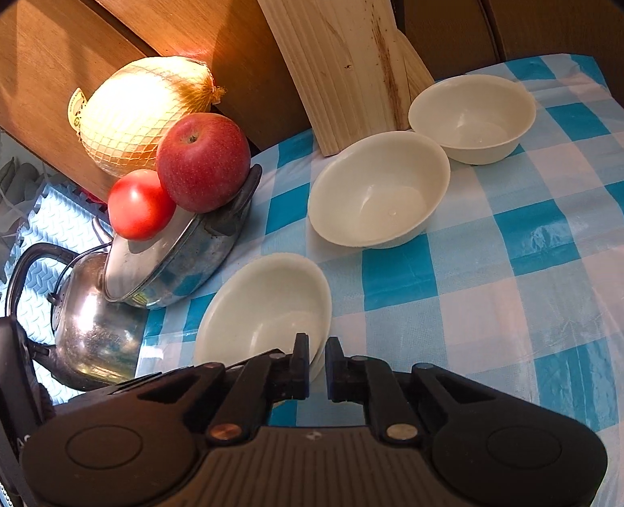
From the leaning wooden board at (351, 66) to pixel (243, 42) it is 0.14 meters.
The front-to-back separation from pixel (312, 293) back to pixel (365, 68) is 0.07 meters.
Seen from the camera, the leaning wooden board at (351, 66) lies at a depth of 0.25 meters.
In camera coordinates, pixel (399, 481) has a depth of 0.04 meters.
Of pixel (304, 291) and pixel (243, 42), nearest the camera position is pixel (304, 291).
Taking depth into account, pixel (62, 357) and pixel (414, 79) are 0.61 meters apart.
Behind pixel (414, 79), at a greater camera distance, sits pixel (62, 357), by 0.08 meters.
